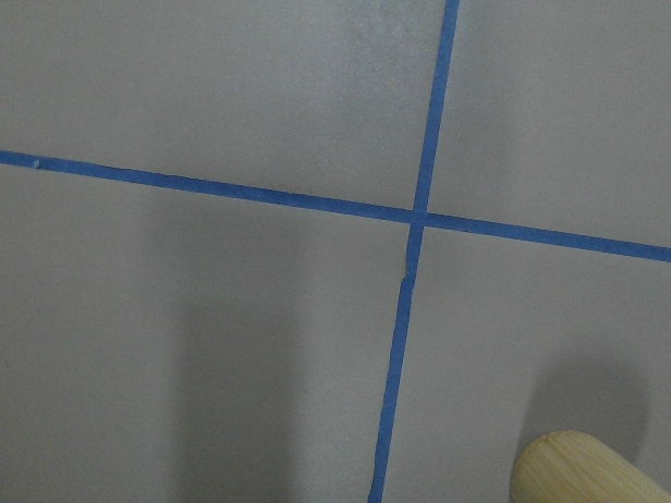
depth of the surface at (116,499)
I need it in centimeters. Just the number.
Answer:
37.6
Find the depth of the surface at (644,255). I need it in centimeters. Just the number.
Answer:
36.7
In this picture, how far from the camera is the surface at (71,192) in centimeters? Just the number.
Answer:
37.7
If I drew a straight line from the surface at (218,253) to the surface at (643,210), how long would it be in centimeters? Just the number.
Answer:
31.3
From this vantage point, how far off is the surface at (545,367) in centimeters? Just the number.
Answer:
36.9
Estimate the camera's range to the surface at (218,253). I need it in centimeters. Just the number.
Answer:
37.4
